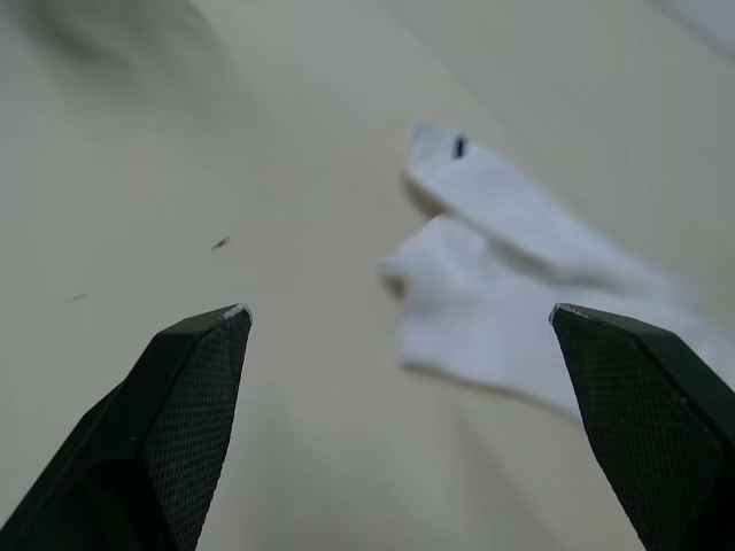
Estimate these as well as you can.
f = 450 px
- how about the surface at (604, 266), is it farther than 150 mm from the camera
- Yes
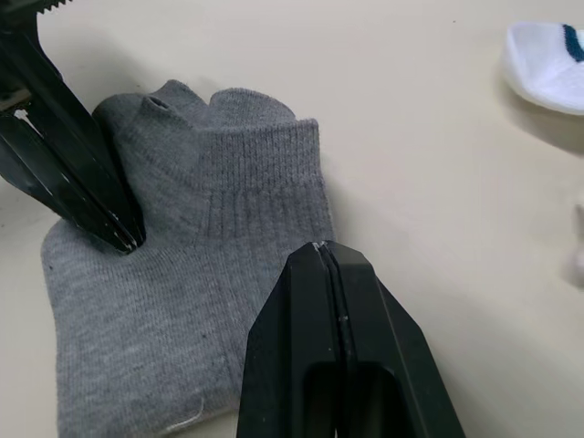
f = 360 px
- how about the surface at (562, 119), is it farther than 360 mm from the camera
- No
